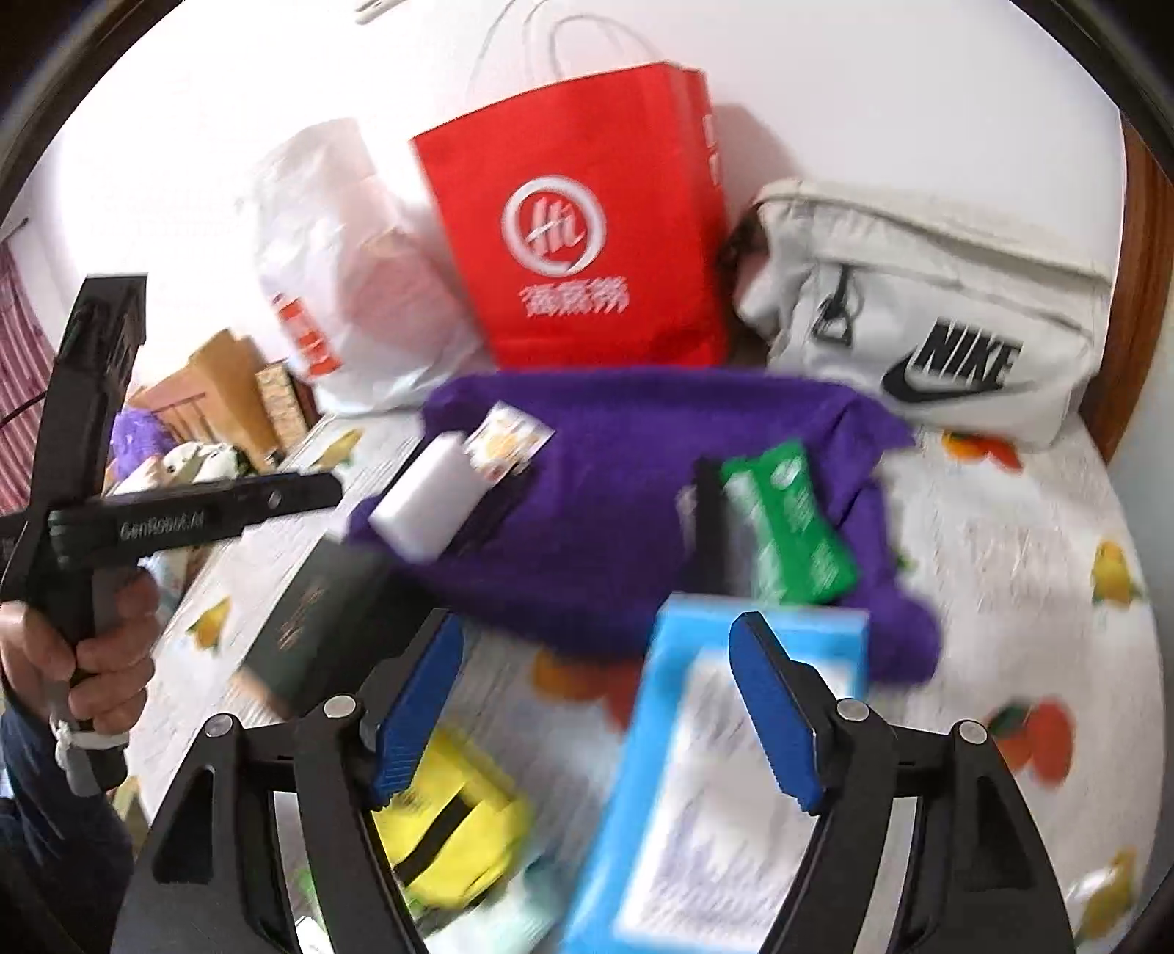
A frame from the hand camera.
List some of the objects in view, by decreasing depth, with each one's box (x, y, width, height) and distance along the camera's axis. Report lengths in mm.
1. white plastic bag: [243, 120, 246, 293]; 360 mm
2. red paper bag: [414, 63, 313, 305]; 296 mm
3. white bottle: [369, 432, 123, 131]; 282 mm
4. purple towel: [404, 369, 536, 314]; 276 mm
5. green snack packet: [722, 441, 136, 164]; 223 mm
6. dark green box: [236, 539, 201, 179]; 218 mm
7. yellow pouch: [373, 729, 158, 181]; 148 mm

